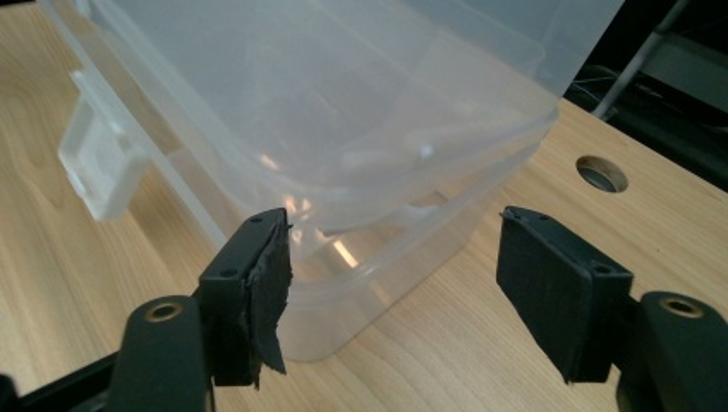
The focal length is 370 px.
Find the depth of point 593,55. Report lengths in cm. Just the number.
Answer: 177.7
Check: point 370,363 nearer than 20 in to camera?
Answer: yes
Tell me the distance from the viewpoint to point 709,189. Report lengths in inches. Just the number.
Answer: 14.1
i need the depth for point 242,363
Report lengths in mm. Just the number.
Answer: 68
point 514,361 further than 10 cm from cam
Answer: yes
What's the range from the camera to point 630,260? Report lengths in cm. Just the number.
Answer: 29.2
